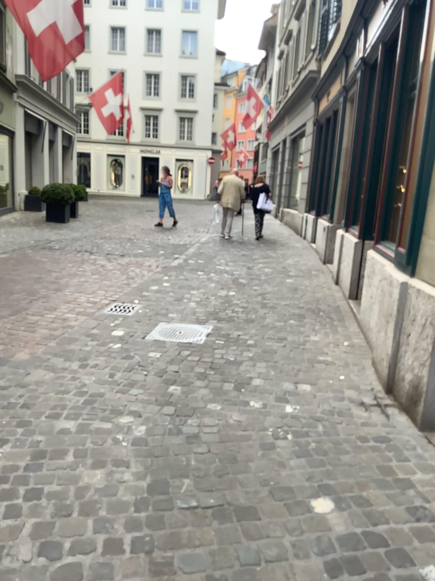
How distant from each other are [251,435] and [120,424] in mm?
729

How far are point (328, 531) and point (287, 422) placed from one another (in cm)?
90

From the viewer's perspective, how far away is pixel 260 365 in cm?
362

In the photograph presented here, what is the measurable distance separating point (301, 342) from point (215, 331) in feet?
2.59

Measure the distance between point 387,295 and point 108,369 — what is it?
2.00 metres

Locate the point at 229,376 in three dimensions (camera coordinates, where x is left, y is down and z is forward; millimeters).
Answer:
(-87, 657, 3385)

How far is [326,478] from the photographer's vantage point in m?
2.23

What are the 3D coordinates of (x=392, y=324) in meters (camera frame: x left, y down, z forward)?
(-1.14, 0.26, 3.09)

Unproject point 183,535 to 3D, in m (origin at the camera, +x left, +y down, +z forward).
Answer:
(0.13, 0.98, 1.86)

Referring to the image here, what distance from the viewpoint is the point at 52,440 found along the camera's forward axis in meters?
2.47

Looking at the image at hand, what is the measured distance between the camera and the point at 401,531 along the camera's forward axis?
6.24 feet

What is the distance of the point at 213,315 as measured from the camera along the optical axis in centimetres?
487

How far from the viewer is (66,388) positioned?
308cm

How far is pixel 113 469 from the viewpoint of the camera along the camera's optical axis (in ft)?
7.34

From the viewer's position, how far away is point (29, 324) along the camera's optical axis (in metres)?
4.26

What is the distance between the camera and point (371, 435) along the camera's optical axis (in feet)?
8.68

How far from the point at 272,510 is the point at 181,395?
1.17 m

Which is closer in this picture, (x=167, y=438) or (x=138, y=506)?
(x=138, y=506)

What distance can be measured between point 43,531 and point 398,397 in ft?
7.27
